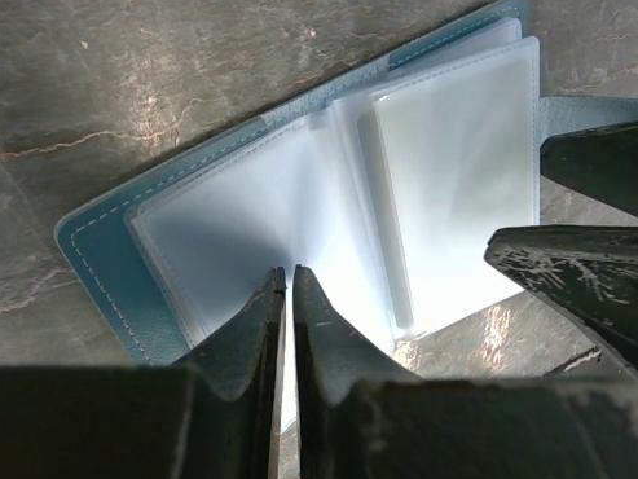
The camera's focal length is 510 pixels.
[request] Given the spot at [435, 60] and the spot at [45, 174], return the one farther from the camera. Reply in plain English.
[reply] Between the spot at [435, 60] and the spot at [45, 174], the object deeper in the scene is the spot at [435, 60].
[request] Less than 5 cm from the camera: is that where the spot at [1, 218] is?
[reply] No.
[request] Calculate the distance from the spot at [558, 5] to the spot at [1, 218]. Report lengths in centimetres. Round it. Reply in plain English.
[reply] Taking depth into account, the spot at [558, 5] and the spot at [1, 218] are 19 cm apart.
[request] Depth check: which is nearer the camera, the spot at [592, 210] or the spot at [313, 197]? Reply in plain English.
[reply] Of the spot at [592, 210] and the spot at [313, 197], the lower depth value goes to the spot at [313, 197].
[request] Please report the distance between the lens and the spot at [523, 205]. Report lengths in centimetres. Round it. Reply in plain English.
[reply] The spot at [523, 205] sits 18 cm from the camera.
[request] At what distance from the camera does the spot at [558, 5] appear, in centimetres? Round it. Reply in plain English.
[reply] Along the camera's viewing axis, the spot at [558, 5] is 18 cm out.
